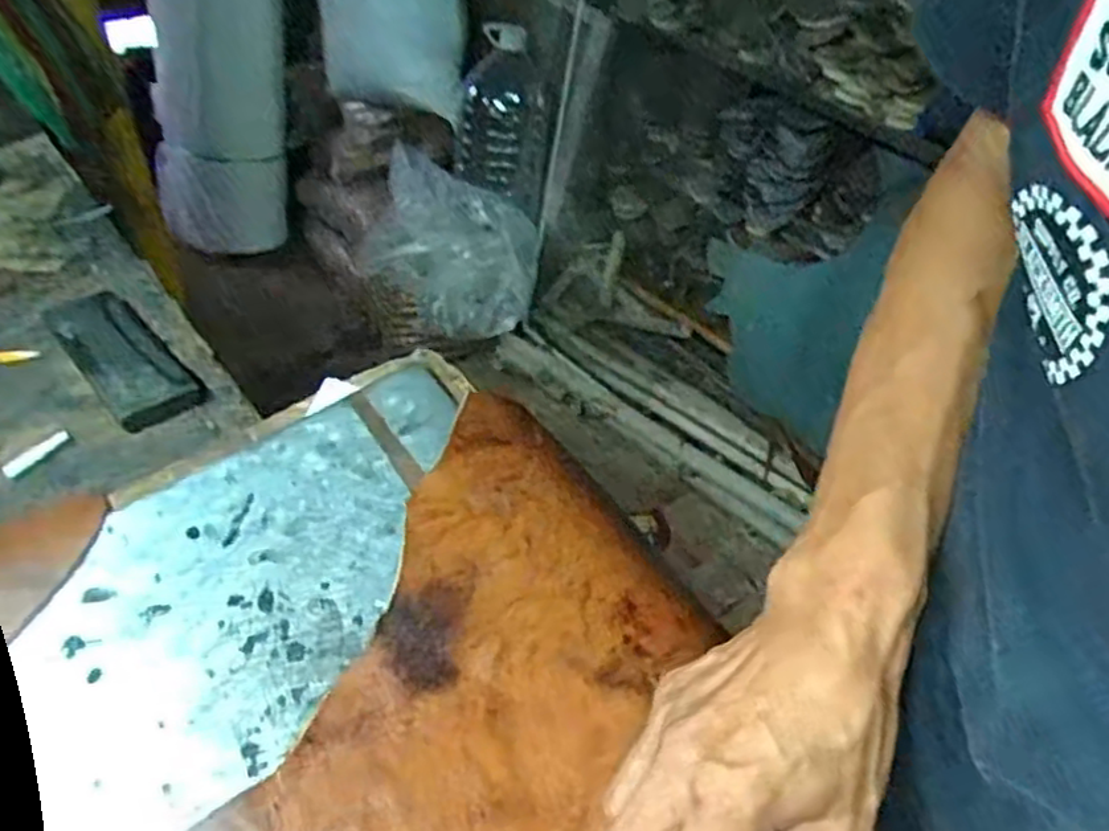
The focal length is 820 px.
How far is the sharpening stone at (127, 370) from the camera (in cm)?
57.2
